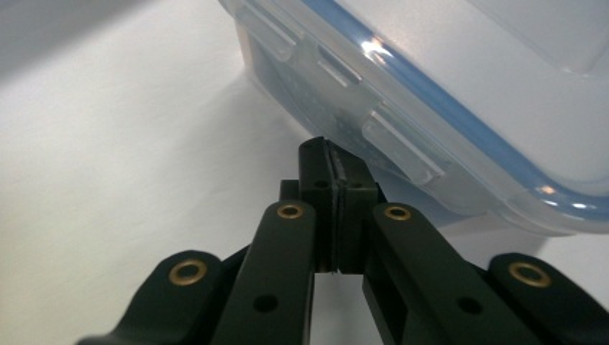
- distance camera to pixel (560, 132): 14.0 cm
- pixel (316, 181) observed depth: 8.9 cm
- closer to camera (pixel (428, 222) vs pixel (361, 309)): pixel (428, 222)
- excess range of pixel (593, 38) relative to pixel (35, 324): 6.0 cm
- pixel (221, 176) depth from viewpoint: 12.1 cm
